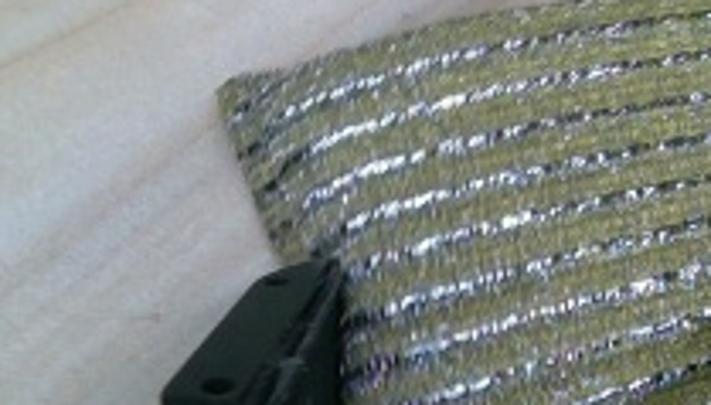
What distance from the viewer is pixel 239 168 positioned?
0.119 meters

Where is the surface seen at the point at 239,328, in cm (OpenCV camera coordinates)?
(-1.2, 1.3, 8.1)

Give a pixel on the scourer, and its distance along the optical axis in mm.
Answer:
(692,318), 87 mm

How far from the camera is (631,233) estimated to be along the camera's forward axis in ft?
0.343

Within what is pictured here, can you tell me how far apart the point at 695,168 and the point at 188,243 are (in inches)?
3.07

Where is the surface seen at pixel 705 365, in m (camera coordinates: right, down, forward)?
(0.044, 0.020, 0.085)

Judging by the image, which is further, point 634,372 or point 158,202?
point 158,202

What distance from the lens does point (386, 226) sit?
103 mm

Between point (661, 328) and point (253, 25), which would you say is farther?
point (253, 25)

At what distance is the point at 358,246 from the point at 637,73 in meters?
0.054

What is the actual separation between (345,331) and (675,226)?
2.03 inches

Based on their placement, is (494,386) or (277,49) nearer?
(494,386)

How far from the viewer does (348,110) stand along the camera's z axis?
11.5 cm

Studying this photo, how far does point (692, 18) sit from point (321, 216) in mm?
69

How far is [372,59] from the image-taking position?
4.61 inches

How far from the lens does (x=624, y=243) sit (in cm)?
10.4

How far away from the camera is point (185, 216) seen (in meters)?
0.118

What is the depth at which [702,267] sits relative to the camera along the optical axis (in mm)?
92
